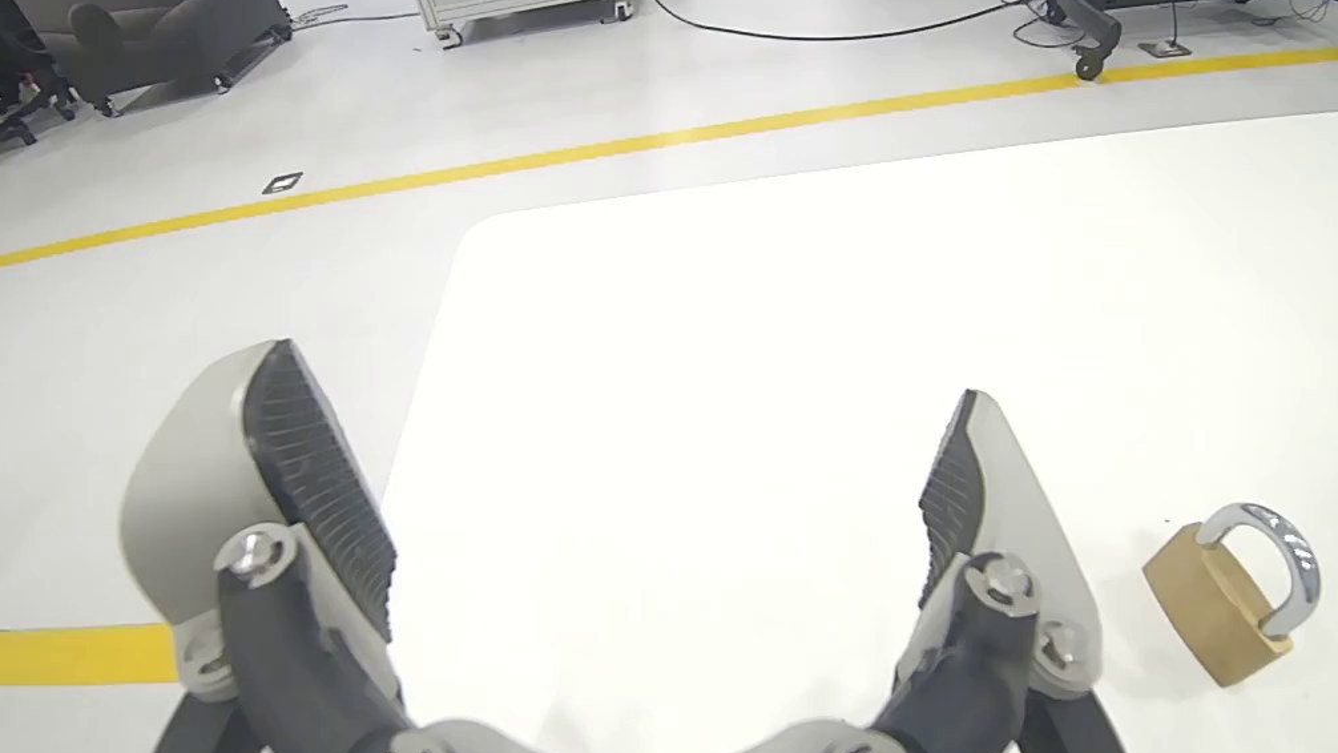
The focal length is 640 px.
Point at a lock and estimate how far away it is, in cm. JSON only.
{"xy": [1222, 600], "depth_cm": 19.0}
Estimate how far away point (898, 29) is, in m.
2.187
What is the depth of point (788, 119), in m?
1.889
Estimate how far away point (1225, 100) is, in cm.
158.8
